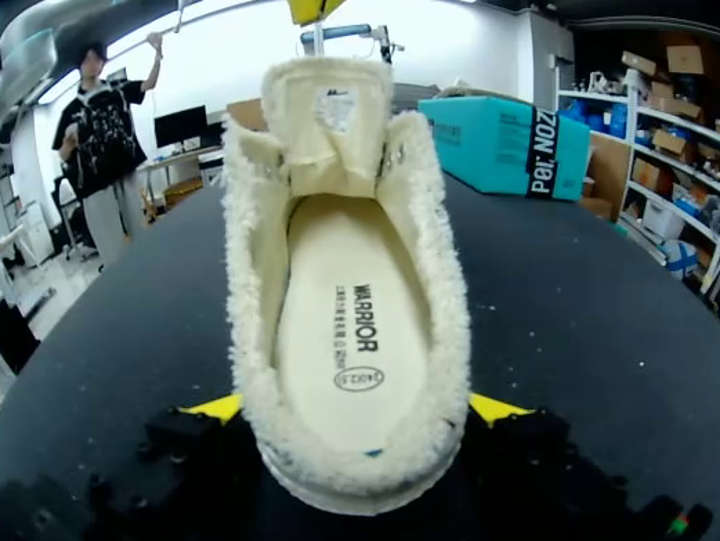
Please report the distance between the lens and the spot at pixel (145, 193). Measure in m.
Estimated at 2.531 m.

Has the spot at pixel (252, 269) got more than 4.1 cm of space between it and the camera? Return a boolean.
True

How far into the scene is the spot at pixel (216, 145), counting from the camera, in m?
That's 2.506 m.

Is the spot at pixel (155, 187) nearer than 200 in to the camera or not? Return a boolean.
True

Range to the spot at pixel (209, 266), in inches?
The spot at pixel (209, 266) sits about 8.7 in away.

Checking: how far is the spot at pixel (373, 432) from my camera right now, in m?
That's 0.072 m.

